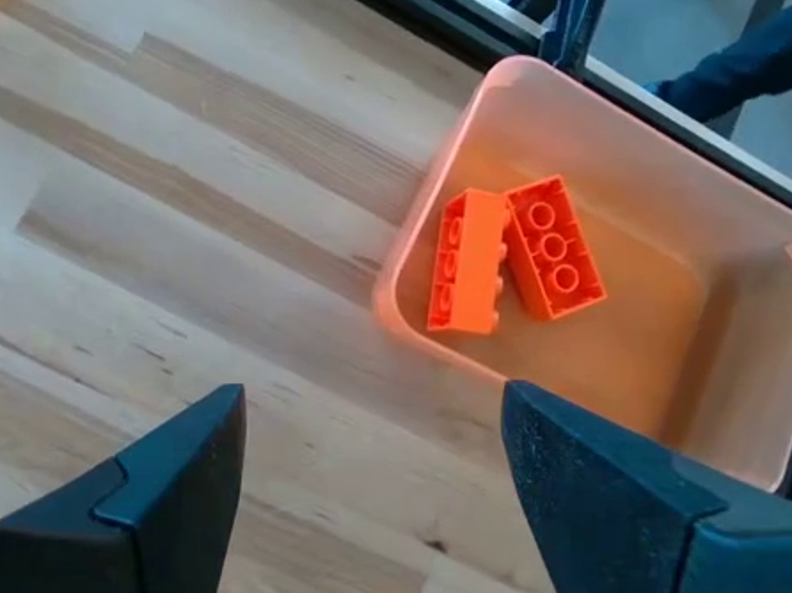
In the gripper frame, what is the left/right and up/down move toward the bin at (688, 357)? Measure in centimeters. It's 18.6 centimeters to the right and 8.0 centimeters down in the gripper's frame.
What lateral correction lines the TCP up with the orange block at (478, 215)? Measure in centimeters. That's 5.9 centimeters to the right.
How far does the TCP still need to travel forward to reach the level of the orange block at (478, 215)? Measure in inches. 6.5 inches forward.
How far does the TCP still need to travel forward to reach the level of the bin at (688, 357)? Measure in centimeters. Looks like 18.6 centimeters.
